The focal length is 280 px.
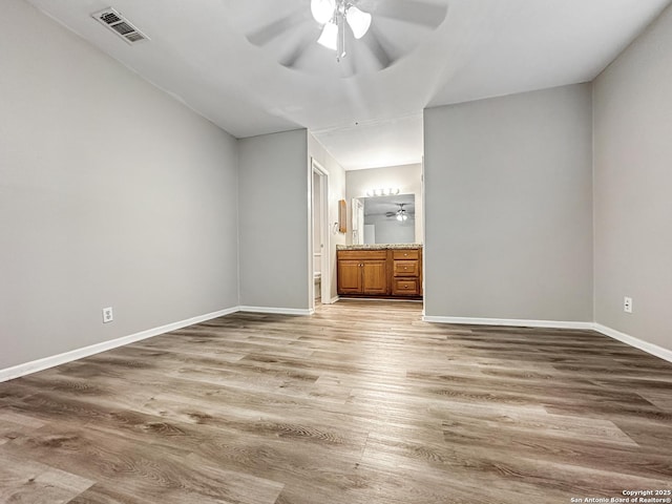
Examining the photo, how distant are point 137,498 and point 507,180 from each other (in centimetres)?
354

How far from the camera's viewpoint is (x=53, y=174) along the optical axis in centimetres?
194

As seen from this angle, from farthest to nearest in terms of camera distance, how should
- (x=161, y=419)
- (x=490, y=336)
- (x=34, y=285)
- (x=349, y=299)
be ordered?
(x=349, y=299)
(x=490, y=336)
(x=34, y=285)
(x=161, y=419)

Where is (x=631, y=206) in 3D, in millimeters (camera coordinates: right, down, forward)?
(2364, -365, 2252)

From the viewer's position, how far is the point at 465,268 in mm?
3102

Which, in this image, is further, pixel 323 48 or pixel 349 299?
pixel 349 299

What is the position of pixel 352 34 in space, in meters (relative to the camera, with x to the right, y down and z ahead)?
(0.13, -1.69, 2.18)

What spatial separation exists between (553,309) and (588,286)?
0.38m

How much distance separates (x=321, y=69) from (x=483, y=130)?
6.00 ft

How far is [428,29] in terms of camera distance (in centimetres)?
206

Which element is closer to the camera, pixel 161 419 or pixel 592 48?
pixel 161 419

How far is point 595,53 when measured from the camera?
234cm

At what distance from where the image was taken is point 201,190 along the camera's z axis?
3.30 m

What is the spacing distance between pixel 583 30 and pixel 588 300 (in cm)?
232

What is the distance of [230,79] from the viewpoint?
8.77 feet

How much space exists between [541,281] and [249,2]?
346cm

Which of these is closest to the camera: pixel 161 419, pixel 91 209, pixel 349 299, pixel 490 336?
pixel 161 419

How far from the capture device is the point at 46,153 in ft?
6.26

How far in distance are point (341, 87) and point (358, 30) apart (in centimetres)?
92

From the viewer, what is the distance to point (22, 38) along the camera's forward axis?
1.80m

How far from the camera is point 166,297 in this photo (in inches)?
111

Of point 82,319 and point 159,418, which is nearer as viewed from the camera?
point 159,418

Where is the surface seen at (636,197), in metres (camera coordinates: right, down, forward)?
(2.35, -0.42, 2.20)
